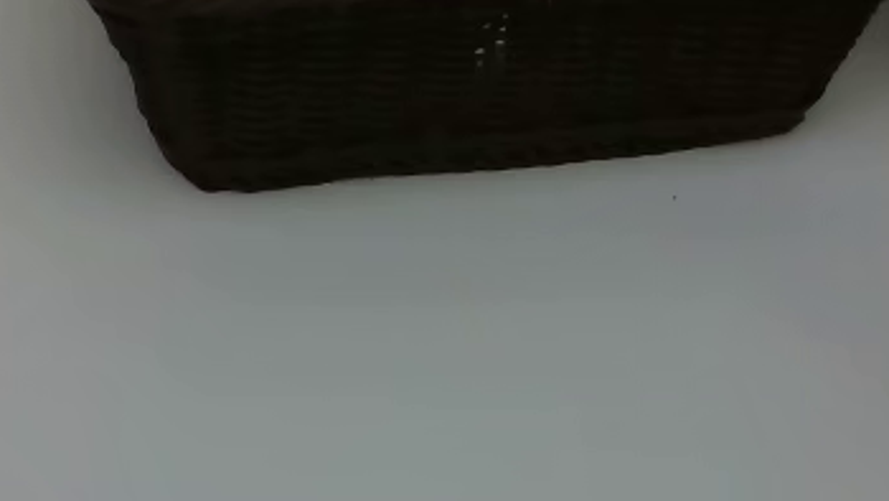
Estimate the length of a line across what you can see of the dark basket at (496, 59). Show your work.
Real span: about 25.2 cm
Edges: (102, 24), (867, 24)
Apparent span = 867 - 102 = 765 px
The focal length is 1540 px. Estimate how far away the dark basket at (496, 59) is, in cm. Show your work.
Depth = focal length * real span / apparent span = 1540 * 25.2 / 765 = 50.7 cm
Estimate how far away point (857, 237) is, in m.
0.537
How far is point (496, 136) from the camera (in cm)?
53.3
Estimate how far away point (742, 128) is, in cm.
55.7
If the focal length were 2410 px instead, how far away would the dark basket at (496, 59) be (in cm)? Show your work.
Depth = focal length * real span / apparent span = 2410 * 25.2 / 765 = 79.4 cm
